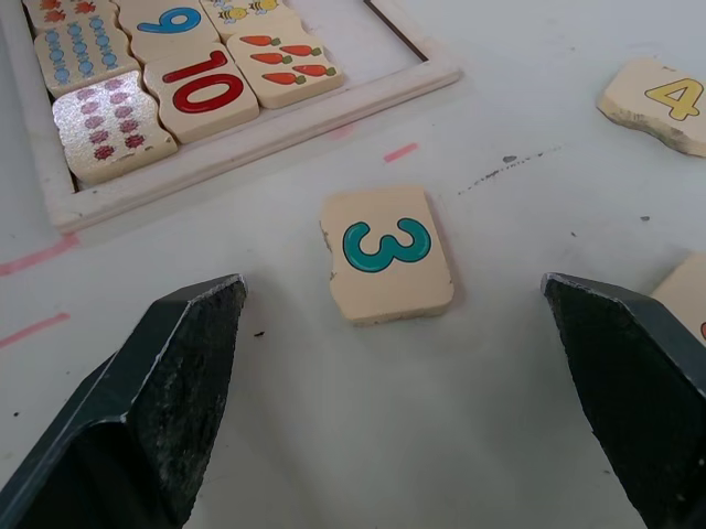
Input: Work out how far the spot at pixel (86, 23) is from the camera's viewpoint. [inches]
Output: approx. 5.8in
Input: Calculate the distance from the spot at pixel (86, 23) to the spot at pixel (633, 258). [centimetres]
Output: approx. 19.0cm
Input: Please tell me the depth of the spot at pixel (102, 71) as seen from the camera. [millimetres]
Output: approx. 135mm
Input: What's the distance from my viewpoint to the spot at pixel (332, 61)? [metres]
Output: approx. 0.143m
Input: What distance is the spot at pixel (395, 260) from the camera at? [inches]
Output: approx. 4.1in
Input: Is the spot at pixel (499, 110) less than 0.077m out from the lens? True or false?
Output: false
